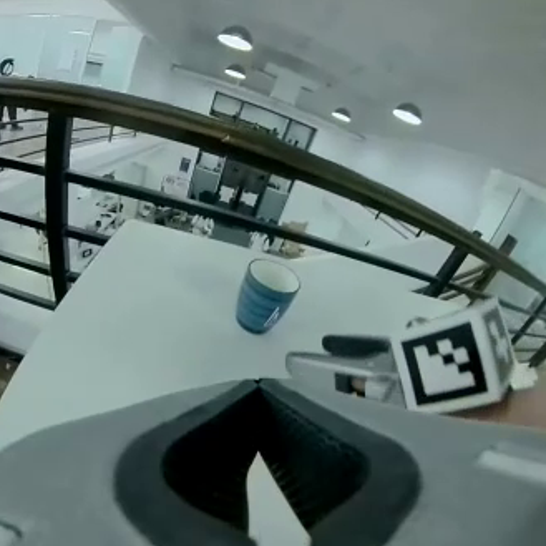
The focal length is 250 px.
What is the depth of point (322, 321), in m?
0.457
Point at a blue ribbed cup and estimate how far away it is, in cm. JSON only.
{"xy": [266, 294], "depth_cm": 32.4}
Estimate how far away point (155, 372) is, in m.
0.257
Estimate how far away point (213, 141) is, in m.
0.562
